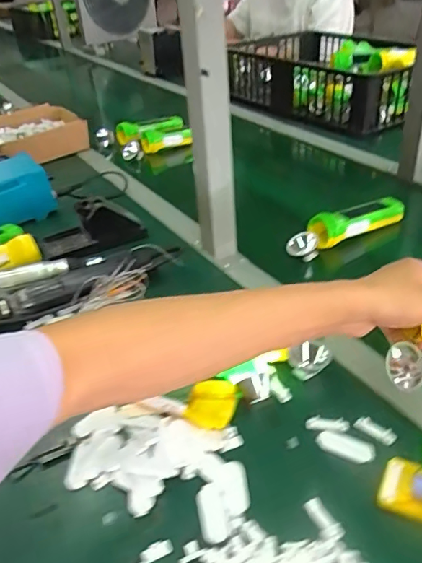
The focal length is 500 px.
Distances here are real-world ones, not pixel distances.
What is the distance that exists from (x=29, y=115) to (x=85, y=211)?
0.691 meters

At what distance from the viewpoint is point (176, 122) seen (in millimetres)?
1279

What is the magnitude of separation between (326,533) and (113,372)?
0.211 meters

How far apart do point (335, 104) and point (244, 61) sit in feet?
1.576

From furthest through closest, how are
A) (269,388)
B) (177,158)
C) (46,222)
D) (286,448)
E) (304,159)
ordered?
(304,159)
(177,158)
(46,222)
(269,388)
(286,448)

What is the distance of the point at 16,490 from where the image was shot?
458 mm

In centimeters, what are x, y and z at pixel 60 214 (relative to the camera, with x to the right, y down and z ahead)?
(-27.5, -12.2, 90.7)

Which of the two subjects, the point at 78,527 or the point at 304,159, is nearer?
the point at 78,527

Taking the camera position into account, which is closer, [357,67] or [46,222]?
[46,222]

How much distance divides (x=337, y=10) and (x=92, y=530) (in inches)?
78.85

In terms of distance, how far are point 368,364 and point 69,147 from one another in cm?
89.0

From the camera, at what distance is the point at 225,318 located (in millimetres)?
394

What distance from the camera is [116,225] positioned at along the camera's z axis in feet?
2.688

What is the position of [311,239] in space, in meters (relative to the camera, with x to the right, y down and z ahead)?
(0.150, -0.062, 0.738)

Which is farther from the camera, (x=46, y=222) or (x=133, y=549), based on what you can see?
(x=46, y=222)

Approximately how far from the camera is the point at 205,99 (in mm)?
630

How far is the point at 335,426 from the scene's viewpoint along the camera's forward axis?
48.3 centimetres

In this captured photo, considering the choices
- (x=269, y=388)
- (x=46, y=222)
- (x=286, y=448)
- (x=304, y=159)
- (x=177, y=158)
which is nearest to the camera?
(x=286, y=448)

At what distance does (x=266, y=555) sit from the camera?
38.4cm

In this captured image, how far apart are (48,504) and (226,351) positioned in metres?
0.219

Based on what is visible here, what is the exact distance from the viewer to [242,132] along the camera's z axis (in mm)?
1449

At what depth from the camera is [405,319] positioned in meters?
0.423

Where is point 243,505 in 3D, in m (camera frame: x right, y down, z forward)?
(0.028, 0.191, 0.424)
